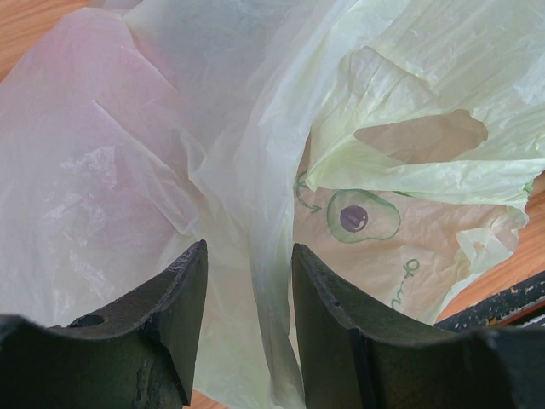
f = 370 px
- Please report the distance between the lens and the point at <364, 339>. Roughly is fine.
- 0.06m
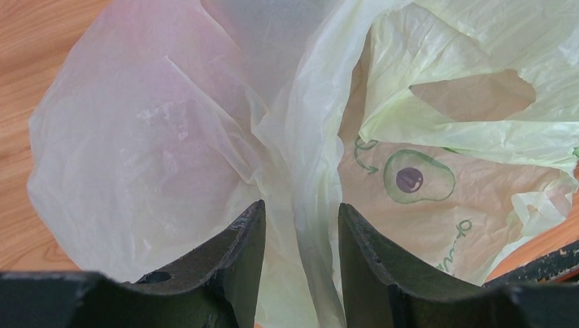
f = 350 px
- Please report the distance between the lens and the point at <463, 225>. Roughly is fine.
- 0.27m
